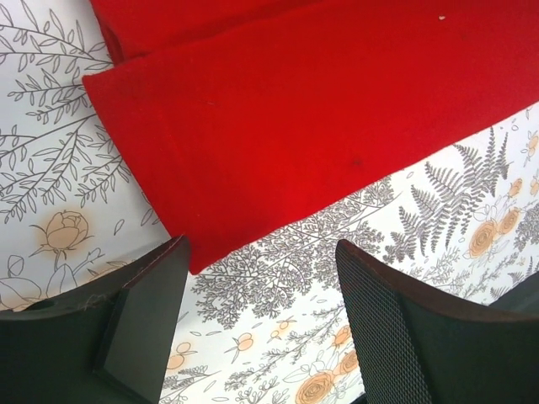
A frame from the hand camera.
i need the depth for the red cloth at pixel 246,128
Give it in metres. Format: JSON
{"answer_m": 0.16}

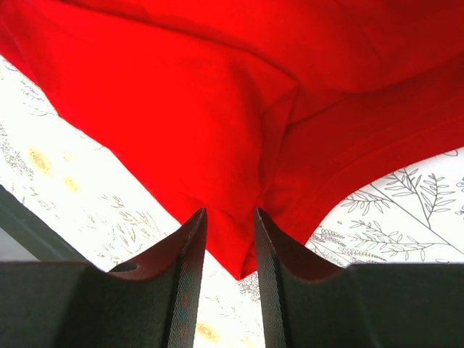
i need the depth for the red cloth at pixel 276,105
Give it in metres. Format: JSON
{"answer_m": 0.15}

